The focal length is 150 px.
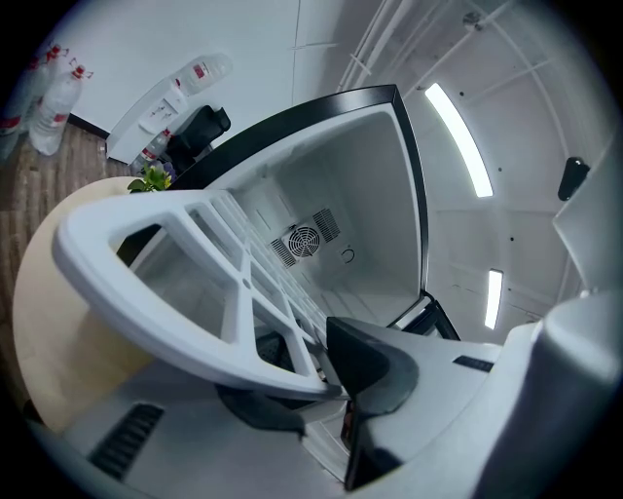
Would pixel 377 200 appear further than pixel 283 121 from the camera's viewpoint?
Yes

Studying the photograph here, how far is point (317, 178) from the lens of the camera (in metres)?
0.315

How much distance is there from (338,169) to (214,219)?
11.12 inches

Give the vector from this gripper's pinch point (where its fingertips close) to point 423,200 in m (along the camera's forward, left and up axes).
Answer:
(0.062, -0.149, 0.121)

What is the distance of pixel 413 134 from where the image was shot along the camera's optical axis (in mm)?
129

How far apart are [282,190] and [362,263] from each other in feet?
1.043

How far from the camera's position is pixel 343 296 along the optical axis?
396 mm

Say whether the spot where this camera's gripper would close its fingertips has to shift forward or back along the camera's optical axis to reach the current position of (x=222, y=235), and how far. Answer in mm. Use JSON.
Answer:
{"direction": "back", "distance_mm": 22}

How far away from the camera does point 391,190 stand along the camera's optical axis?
0.633 ft

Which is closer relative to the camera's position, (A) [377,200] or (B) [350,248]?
(A) [377,200]

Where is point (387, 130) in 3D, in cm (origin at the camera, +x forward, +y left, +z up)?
(13.0, -8.7, 13.6)

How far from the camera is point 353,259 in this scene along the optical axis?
0.447 m

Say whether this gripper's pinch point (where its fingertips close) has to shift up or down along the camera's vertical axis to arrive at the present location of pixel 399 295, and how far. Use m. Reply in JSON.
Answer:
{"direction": "down", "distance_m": 0.061}

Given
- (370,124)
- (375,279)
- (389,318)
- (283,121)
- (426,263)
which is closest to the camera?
(283,121)

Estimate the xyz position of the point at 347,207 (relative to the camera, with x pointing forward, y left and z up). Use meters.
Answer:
(0.361, -0.089, 0.106)

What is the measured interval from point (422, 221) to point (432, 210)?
127.40 inches

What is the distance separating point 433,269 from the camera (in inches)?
122.92

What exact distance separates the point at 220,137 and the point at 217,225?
2431 mm

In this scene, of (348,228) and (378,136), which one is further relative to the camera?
(348,228)

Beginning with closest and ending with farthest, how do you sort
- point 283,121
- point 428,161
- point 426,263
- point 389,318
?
point 283,121 < point 426,263 < point 389,318 < point 428,161

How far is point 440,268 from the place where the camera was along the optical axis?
9.480ft

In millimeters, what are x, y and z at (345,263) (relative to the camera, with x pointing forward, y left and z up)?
(442, -101, -46)

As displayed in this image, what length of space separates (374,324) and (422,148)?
9.800 ft

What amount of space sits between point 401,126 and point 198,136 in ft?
7.244

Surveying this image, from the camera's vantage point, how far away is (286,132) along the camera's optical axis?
97mm

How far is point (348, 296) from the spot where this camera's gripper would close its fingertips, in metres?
0.304

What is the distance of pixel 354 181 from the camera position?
26.8cm
